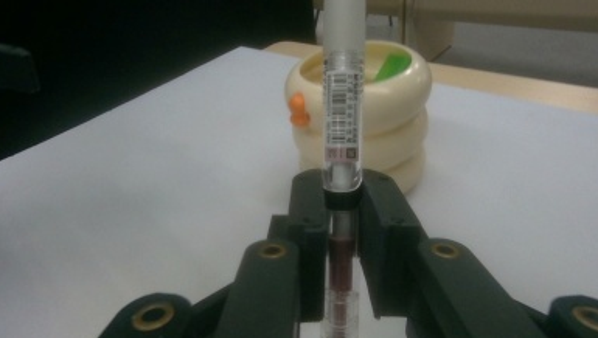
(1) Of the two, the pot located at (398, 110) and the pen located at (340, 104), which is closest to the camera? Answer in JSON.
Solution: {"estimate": "pen"}
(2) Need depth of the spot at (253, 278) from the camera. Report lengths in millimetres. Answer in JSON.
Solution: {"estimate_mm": 61}
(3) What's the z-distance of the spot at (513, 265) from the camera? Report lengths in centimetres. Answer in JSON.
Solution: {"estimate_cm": 20.2}
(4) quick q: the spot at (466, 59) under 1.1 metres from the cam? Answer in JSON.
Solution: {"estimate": false}
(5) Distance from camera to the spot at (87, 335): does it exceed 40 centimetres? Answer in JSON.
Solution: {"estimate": false}
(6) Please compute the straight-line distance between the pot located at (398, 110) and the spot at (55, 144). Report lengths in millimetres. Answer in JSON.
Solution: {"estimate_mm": 421}
